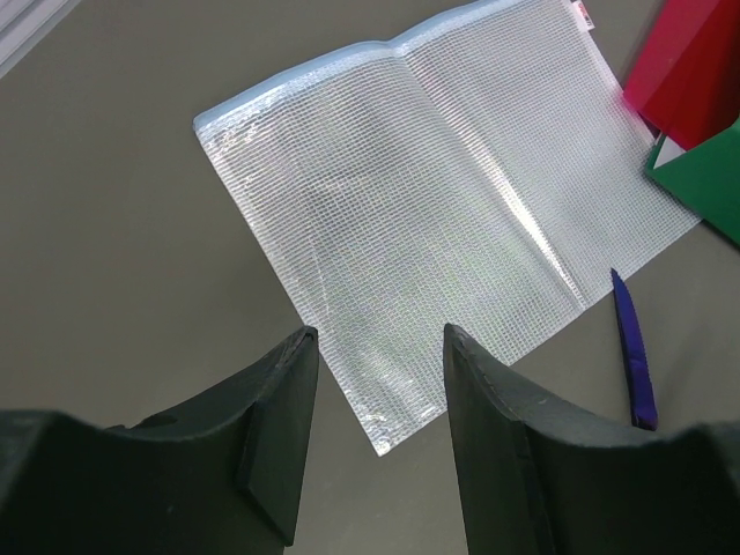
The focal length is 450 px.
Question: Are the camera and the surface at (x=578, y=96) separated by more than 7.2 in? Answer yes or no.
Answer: Yes

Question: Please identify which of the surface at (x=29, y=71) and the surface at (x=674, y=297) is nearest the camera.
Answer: The surface at (x=29, y=71)

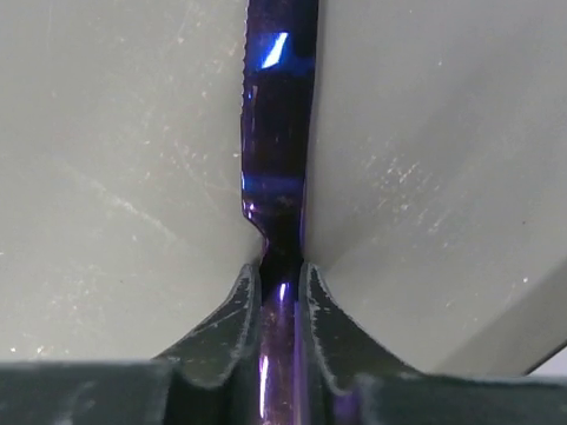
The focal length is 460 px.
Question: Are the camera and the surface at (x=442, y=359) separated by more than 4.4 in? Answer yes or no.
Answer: Yes

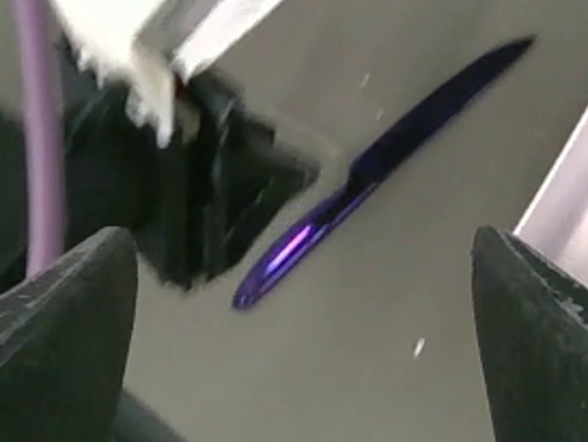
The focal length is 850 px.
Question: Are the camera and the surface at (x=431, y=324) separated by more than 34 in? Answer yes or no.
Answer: No

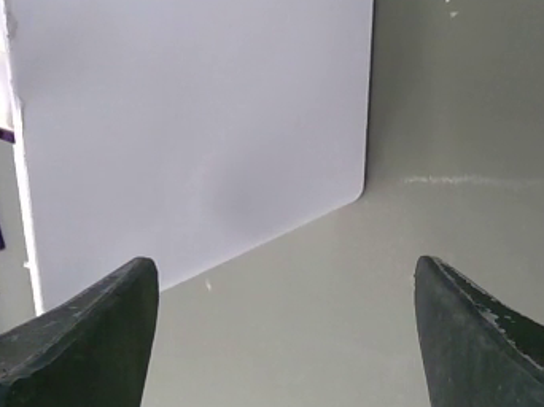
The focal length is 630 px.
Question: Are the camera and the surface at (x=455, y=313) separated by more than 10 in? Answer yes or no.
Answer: No

